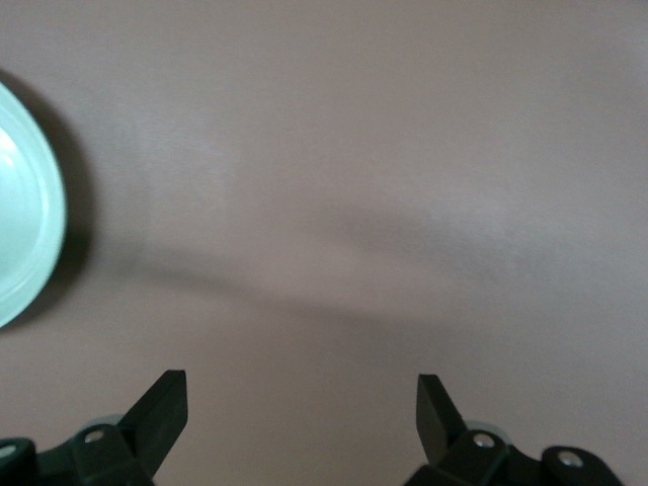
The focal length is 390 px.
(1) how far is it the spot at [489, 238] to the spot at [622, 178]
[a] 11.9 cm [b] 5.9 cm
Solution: a
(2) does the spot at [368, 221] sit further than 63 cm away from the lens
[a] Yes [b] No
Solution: b
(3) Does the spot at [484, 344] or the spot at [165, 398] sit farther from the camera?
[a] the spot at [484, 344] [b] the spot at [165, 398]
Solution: a
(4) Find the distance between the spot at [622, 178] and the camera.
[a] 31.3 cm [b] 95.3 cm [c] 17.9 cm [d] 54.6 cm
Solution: a
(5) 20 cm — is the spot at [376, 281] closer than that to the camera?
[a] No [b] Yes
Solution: a
